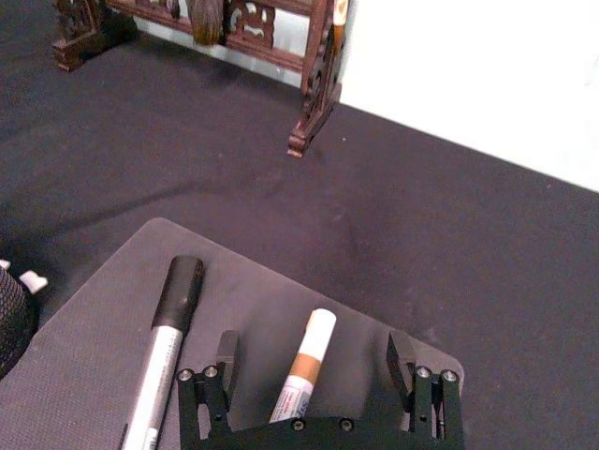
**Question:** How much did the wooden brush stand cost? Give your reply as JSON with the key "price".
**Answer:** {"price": "can't tell from the photo"}

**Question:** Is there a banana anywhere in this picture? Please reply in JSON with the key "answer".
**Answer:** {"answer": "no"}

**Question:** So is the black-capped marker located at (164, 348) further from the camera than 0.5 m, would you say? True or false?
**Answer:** False

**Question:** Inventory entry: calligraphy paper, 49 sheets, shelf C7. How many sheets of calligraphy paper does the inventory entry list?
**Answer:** 49 sheets

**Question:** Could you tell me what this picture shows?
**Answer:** A dark gripper is held over a grey mat with two markers on it, while a carved wooden stand with hanging brushes sits on the dark cloth behind.

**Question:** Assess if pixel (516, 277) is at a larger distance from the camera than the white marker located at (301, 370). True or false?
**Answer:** True

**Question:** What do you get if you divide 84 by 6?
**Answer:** Dividing 84 by 6 gives 14.

